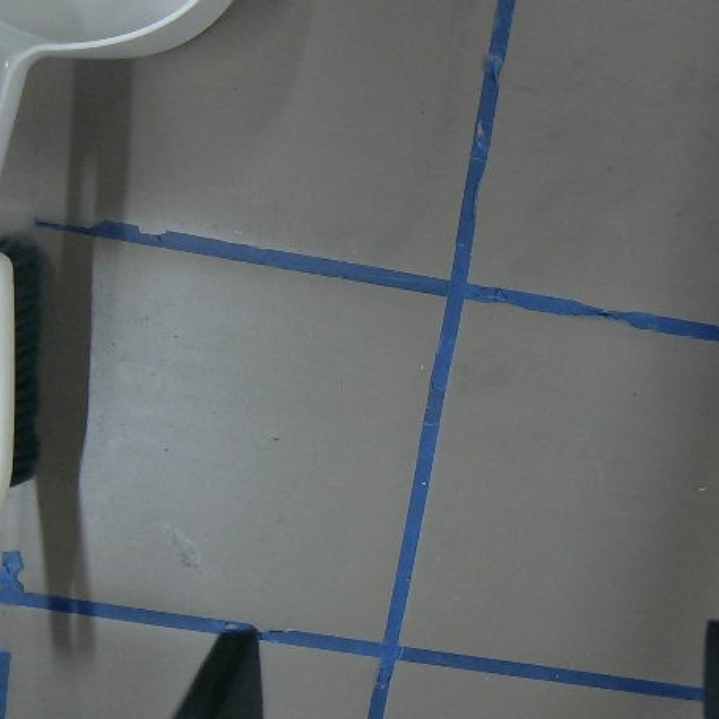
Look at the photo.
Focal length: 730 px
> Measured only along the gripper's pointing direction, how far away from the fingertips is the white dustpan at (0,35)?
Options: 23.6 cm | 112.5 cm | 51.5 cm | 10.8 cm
23.6 cm
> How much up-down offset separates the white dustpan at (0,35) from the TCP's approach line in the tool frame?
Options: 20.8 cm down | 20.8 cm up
20.8 cm up
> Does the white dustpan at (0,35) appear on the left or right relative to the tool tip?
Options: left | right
left
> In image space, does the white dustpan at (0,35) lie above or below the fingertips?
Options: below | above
above
